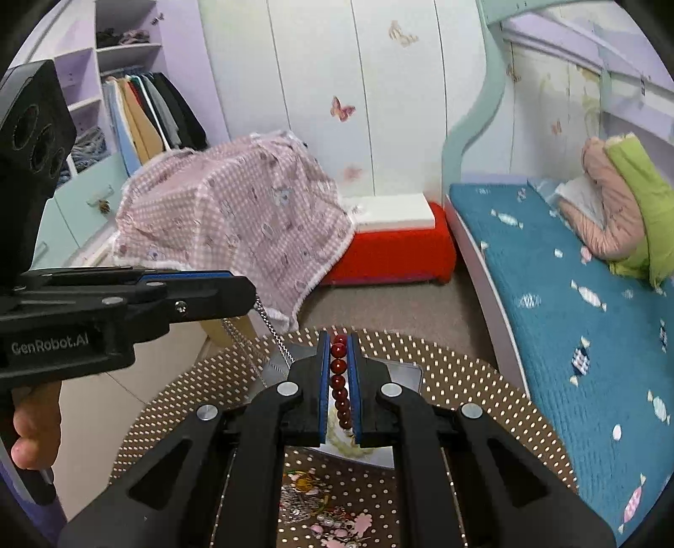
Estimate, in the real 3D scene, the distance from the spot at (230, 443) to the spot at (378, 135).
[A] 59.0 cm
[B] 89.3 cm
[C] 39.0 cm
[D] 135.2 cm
D
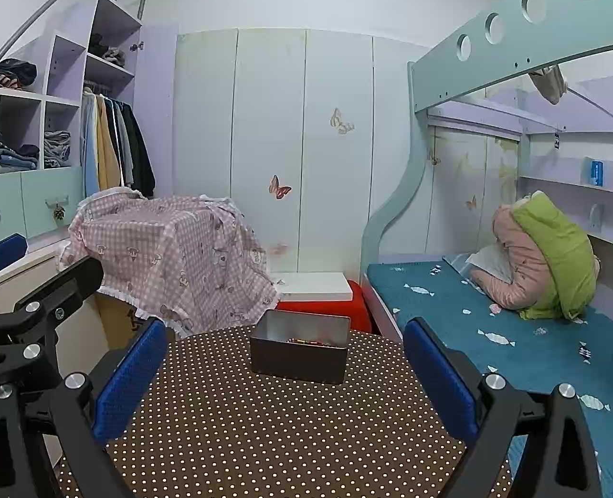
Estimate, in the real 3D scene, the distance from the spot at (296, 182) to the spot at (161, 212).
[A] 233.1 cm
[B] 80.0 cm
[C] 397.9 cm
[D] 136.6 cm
B
